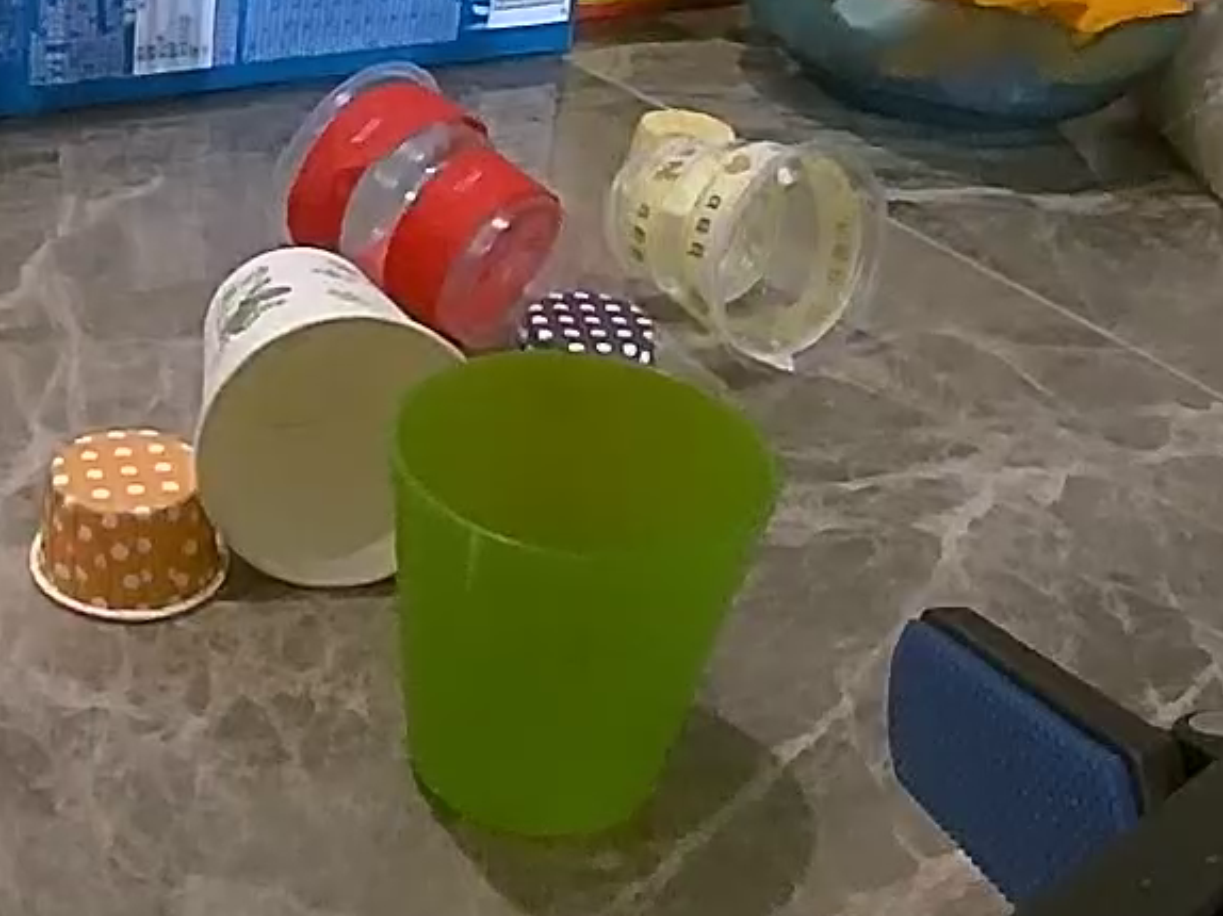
Input: Taking min over x of the image's centre point and the white paper cup near [310, 361], which would be picked, the centre or the object?
[1] the object
[2] the centre
Output: [1] the object
Input: After trading the spots of the white paper cup near [310, 361] and the green cup near [582, 503], which way would the green cup near [582, 503] have moved in the picture, right or left?
[1] left
[2] right
Output: [1] left
